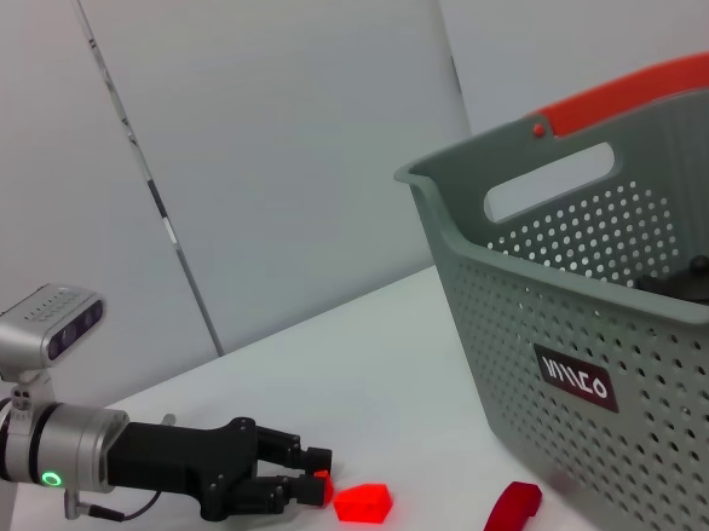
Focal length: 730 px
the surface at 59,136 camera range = 78 cm
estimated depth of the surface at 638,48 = 62 cm
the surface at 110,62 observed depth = 77 cm
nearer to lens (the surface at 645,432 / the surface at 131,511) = The surface at 645,432
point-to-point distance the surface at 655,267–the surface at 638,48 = 19 cm
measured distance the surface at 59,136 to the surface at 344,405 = 42 cm
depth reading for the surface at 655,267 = 57 cm
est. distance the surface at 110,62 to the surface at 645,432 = 66 cm
